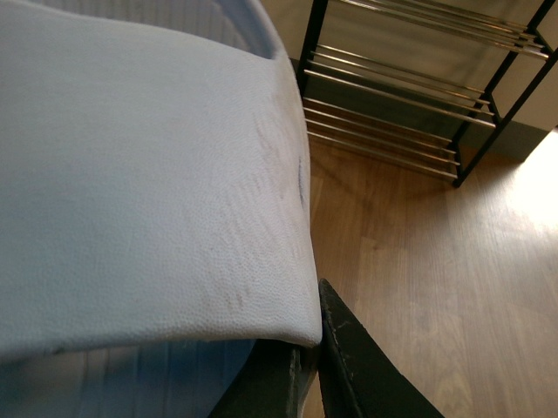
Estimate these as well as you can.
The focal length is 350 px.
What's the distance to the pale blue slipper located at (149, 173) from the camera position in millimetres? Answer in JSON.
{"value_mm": 63}
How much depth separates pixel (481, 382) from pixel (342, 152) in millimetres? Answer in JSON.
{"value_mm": 319}
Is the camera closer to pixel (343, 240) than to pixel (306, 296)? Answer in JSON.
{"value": false}
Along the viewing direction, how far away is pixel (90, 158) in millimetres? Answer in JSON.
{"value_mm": 63}
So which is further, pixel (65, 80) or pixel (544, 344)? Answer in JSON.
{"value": "pixel (544, 344)"}
